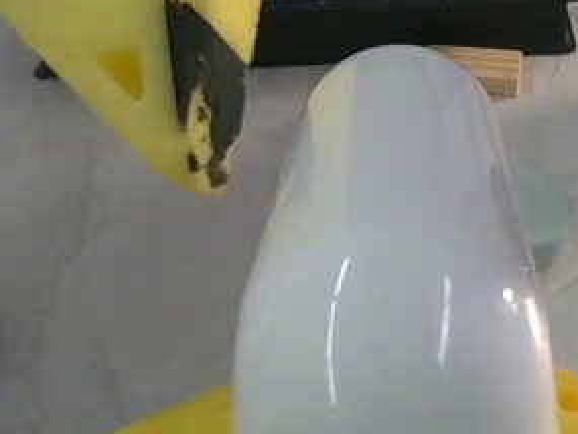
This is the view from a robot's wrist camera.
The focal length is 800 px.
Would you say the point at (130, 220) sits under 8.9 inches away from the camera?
nope
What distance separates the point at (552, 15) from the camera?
18.2 inches, roughly.
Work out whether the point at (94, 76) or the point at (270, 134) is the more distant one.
It's the point at (270, 134).
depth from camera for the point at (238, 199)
Estimated at 17.6 inches.
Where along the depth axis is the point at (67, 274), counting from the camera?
The point at (67, 274) sits about 17.1 inches away.
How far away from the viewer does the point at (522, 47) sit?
Approximately 19.0 inches.
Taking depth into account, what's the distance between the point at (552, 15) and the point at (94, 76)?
approx 17.0 inches
